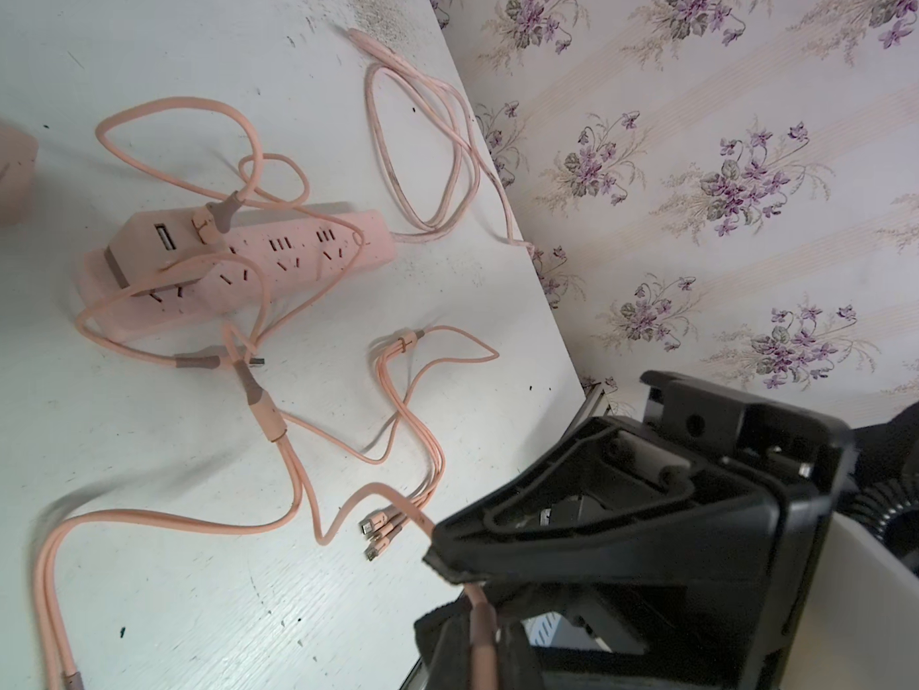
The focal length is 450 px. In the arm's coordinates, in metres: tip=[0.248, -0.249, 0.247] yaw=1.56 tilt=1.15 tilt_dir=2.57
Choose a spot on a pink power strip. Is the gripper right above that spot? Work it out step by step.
Pink power strip: at (302, 250)
Where the gripper would land: (142, 617)
Offset right in the picture ~ 0.031 m
Offset up in the picture ~ 0.229 m
Picture right, in the arm's axes = (cos(yaw), sin(yaw)) = (cos(1.56), sin(1.56)) = (0.011, 1.000)
Picture up, in the arm's axes = (-sin(yaw), cos(yaw)) = (-1.000, 0.011)
Move = offset right * picture right + offset up * picture up = 0.031 * (0.011, 1.000) + 0.229 * (-1.000, 0.011) = (-0.229, 0.034) m
Goal = tip + move = (0.248, -0.249) + (-0.229, 0.034) = (0.019, -0.215) m
Length of the move = sqrt((-0.229)**2 + 0.034**2) = 0.232 m
Lined up (within 0.02 m)? 0.232 >= 0.02, so no
